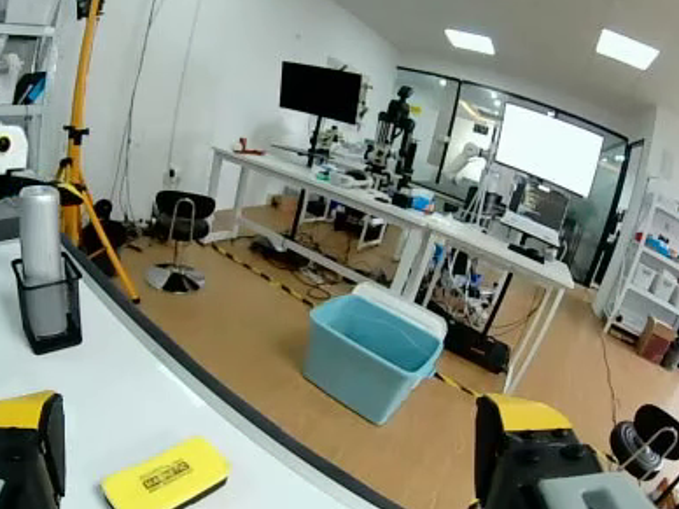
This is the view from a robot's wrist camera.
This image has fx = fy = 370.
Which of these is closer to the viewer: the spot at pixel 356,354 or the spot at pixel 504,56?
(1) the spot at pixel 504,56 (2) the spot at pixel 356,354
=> 2
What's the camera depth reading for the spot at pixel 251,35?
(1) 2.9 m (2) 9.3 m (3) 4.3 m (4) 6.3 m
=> 1
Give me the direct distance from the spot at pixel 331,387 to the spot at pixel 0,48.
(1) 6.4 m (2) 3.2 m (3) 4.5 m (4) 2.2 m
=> 4
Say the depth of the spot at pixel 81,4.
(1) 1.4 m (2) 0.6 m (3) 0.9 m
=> 1
